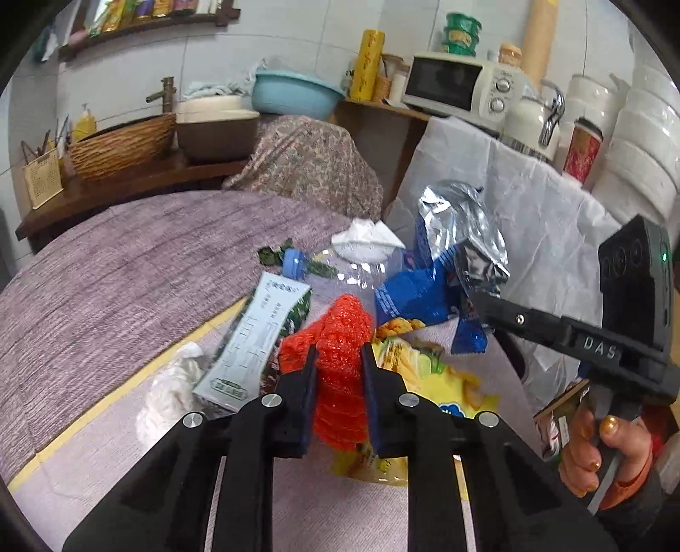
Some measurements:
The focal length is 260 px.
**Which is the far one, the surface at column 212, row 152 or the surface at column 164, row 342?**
surface at column 212, row 152

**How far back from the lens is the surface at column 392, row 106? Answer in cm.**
76.9

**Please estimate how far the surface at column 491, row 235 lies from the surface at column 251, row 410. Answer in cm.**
16.6

